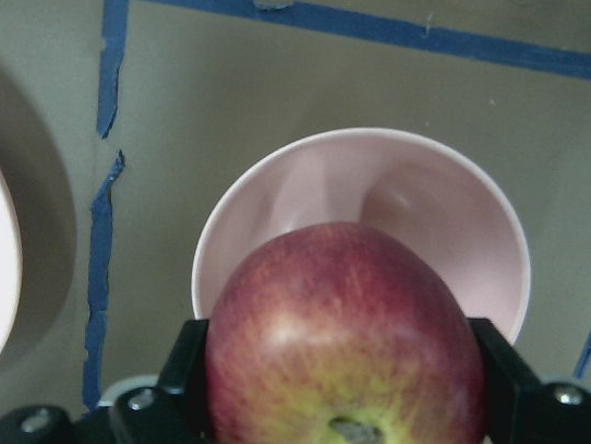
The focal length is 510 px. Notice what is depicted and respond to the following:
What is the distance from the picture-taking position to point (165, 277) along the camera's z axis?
0.242m

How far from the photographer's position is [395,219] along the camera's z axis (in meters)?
0.227

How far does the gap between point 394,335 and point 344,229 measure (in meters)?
0.038

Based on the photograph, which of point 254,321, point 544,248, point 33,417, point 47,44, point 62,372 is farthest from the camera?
point 62,372

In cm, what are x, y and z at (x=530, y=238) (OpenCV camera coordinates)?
(10.7, 0.7, 23.2)

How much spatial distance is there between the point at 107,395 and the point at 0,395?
0.184 feet

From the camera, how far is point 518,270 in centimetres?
18.0

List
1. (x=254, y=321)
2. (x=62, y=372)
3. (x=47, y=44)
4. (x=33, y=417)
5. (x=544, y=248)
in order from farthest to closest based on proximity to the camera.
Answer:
(x=62, y=372), (x=544, y=248), (x=47, y=44), (x=254, y=321), (x=33, y=417)

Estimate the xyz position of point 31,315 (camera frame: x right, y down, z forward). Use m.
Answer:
(-0.129, 0.046, 0.250)

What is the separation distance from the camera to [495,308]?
19.2cm

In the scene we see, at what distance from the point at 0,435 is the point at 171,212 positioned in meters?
0.144

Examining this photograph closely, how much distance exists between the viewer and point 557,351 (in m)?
0.250

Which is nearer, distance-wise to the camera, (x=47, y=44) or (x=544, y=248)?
(x=47, y=44)

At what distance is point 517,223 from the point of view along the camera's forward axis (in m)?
0.172

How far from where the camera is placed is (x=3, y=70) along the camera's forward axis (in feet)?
0.701

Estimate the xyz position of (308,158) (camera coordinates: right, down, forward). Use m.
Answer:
(0.005, -0.027, 0.217)

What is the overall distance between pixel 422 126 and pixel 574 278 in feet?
0.342

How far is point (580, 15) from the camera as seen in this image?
0.665 feet

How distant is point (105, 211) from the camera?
0.232 metres

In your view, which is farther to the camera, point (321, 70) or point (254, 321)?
point (321, 70)

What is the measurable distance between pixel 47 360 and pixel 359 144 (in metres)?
0.188

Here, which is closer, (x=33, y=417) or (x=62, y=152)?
(x=33, y=417)

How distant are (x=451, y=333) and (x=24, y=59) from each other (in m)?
0.199
